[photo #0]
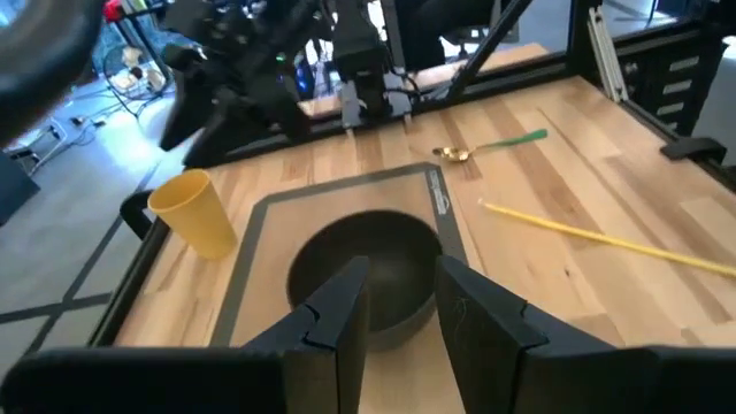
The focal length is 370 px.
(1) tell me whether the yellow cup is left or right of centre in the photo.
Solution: left
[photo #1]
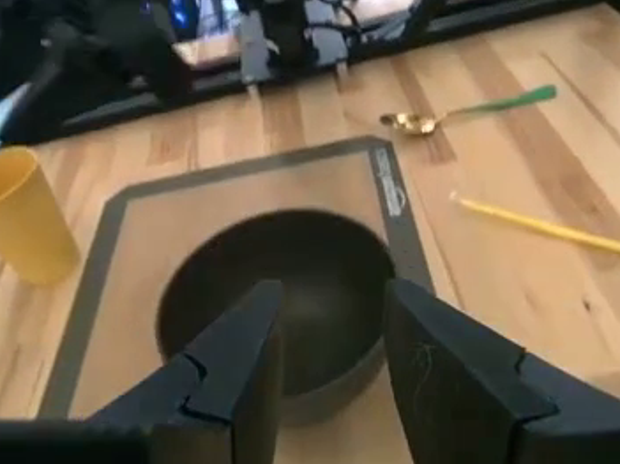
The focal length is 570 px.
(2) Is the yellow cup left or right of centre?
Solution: left
